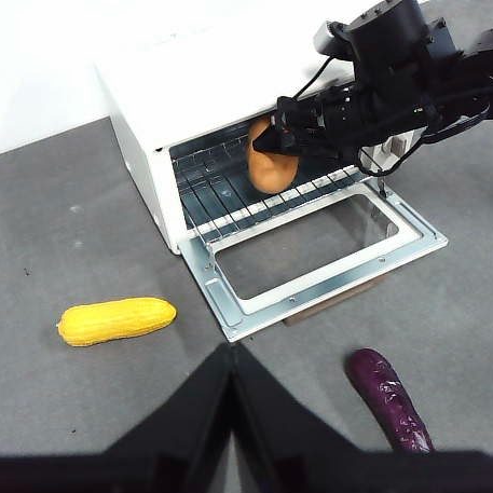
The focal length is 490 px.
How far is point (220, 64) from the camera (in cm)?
56.4
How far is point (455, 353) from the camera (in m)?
0.544
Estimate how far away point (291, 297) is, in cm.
54.7
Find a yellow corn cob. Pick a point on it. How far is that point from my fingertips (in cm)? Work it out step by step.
Where the fingertips would meet: at (234, 377), depth ≈ 12.3 cm
Yellow corn cob: at (88, 324), depth ≈ 56.1 cm
Ahead = object depth − fingertip depth = 56.1 − 12.3 = 43.8 cm
Right of the fingertips ≈ -16.3 cm
Down from the fingertips ≈ 4.4 cm
Distance = √(ahead² + right² + down²) = √(43.8² + (-16.3)² + 4.4²) = 46.9 cm
